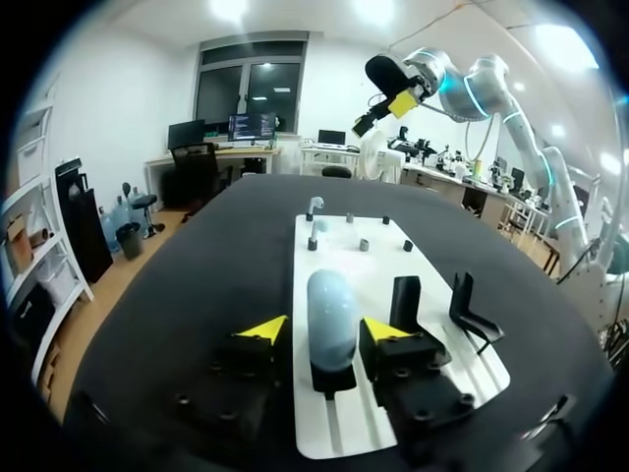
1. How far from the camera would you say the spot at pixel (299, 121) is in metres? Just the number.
2.292
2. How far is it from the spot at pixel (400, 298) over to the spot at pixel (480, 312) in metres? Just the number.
0.113
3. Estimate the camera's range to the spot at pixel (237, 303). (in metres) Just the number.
0.154
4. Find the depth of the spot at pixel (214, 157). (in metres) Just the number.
1.387
